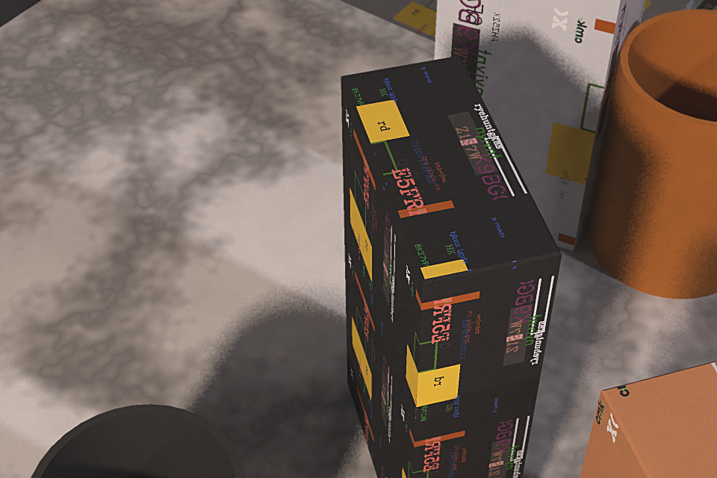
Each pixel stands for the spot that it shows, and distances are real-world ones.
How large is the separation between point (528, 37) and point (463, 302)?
0.588 ft

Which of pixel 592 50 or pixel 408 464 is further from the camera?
pixel 592 50

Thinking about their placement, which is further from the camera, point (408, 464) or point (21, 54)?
point (21, 54)

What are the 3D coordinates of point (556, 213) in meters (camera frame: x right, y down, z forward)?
(0.089, -0.012, 0.537)

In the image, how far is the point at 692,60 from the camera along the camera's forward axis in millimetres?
523

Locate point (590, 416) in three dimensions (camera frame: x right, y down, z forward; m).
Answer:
(0.095, 0.072, 0.489)

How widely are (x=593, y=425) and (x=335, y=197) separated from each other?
0.263 m

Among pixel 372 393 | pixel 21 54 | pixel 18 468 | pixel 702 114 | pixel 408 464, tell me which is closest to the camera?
pixel 408 464

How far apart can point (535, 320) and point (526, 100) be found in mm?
174

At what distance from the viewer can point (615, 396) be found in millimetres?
320

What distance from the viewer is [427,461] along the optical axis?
1.270 feet

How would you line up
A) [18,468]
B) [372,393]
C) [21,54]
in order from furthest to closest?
1. [21,54]
2. [18,468]
3. [372,393]

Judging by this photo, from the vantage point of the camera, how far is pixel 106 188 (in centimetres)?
58.0

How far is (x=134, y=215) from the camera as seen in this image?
0.568 m

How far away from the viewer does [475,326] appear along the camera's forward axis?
340mm

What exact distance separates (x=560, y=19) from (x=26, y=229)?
0.266 m

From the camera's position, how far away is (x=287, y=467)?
473mm

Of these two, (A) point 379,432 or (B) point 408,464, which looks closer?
(B) point 408,464

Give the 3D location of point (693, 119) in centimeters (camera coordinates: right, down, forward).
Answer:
(12.9, -4.6, 45.9)

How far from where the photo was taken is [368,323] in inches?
16.47

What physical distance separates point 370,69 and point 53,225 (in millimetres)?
188

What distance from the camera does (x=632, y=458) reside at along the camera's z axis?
0.310 m

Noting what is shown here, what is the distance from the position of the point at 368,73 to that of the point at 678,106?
0.217m
